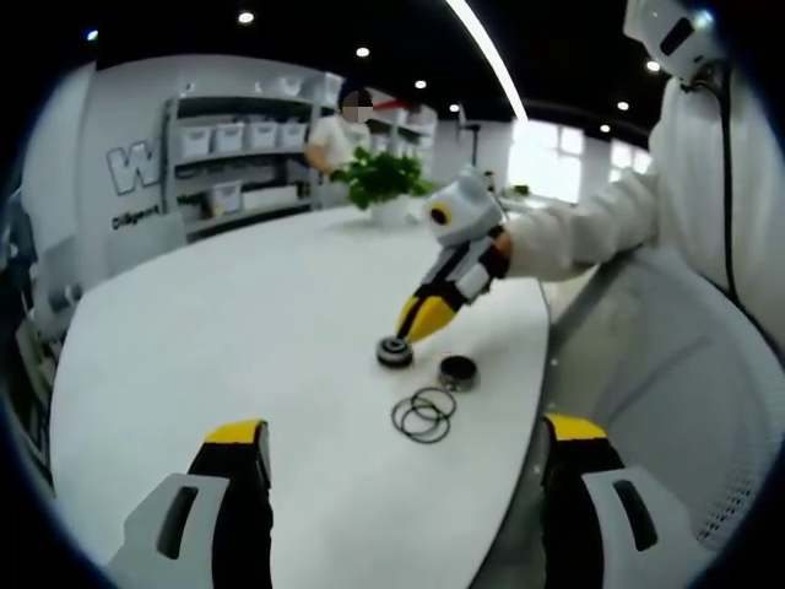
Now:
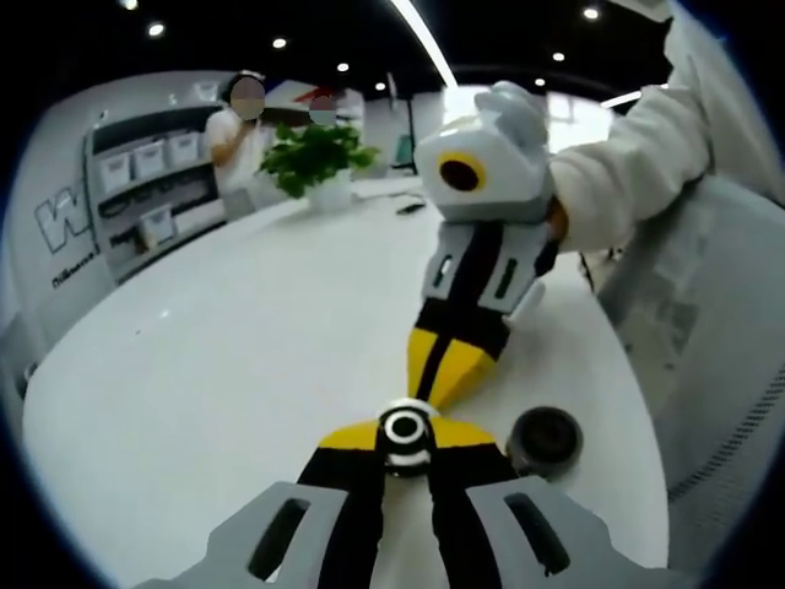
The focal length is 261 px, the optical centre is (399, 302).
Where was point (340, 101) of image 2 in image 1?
[414, 116]
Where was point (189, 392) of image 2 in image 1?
[278, 319]
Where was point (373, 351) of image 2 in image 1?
[391, 319]
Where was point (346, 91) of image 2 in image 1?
[421, 107]
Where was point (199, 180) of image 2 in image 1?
[271, 166]
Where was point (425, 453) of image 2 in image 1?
[403, 356]
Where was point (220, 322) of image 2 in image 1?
[299, 287]
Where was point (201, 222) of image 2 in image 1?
[268, 204]
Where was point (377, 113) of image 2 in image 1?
[447, 134]
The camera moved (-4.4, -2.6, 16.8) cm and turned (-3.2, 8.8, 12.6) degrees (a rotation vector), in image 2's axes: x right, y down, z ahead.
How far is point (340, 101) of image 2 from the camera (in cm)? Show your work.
Match in image 1: (414, 116)
Lens distortion: too large to triangulate
Depth by eye ≈ 317.4 cm
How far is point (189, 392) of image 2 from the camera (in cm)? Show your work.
Match in image 1: (278, 319)
Lens distortion: too large to triangulate
Depth by eye ≈ 16.0 cm
